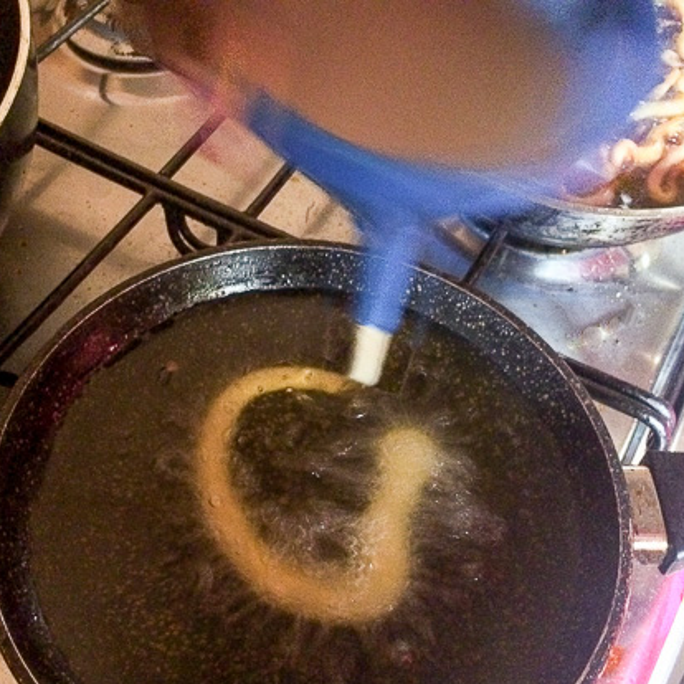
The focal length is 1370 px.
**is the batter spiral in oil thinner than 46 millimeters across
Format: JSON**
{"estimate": false}

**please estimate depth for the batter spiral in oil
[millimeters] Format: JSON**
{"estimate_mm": 512}

